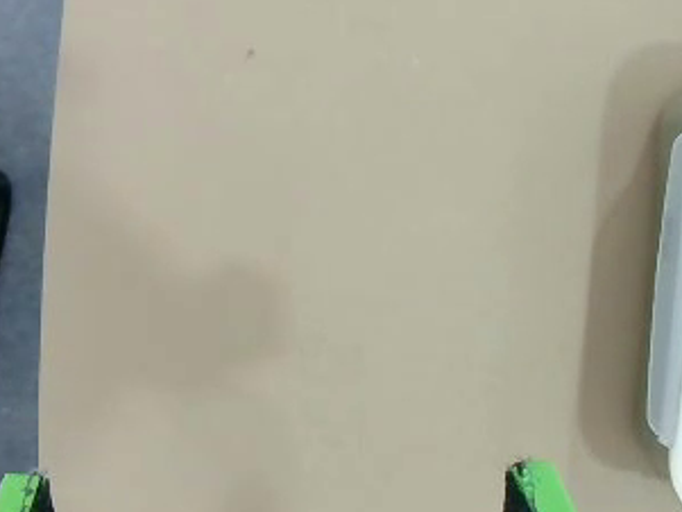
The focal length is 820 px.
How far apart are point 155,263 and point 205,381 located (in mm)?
52

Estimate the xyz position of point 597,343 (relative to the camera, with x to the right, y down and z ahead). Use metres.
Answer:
(0.113, 0.038, 0.349)

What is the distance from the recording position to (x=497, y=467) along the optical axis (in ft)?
1.15

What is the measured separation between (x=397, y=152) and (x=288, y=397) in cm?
11.0

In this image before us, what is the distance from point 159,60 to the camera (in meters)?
0.32

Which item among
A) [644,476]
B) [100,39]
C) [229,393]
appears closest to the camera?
[100,39]

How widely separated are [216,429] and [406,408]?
8.0 cm

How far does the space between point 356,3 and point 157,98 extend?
88 mm

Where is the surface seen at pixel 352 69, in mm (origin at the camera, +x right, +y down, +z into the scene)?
(5, -75, 324)

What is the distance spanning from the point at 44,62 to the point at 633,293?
99.7 cm

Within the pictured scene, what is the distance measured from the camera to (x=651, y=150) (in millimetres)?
342

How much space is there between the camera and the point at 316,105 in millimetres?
324

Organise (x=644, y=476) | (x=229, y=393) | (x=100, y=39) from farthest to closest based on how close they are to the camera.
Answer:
(x=644, y=476) → (x=229, y=393) → (x=100, y=39)

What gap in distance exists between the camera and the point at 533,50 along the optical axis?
0.33 meters

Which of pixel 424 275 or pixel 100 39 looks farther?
pixel 424 275

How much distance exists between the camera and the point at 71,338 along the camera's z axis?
32.3cm

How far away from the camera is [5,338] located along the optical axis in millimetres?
1158

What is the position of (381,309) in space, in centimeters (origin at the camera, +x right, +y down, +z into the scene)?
(1.7, 2.2, 33.7)

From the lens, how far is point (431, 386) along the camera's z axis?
343 mm

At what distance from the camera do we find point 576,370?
349 millimetres

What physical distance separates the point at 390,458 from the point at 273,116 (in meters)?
0.15

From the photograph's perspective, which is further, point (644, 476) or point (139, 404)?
point (644, 476)
